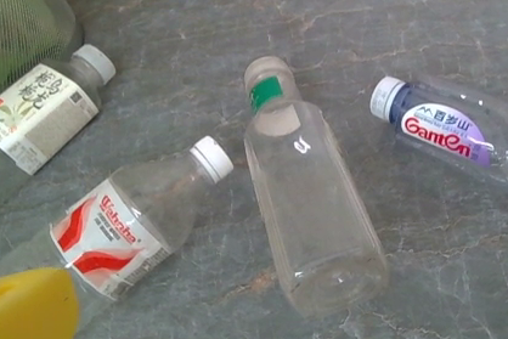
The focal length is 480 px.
1. Putting the white-labelled bottle located at (33, 109) and the red-white labelled bottle located at (117, 233) in a lunchbox without changing their sideways order in the image, on which side does the white-labelled bottle located at (33, 109) end up: right or left?
A. left
B. right
A
2. If the red-white labelled bottle located at (117, 233) were mistakenly moved to exactly where the white-labelled bottle located at (33, 109) is, would it shift to the left or right?
A. left
B. right
A
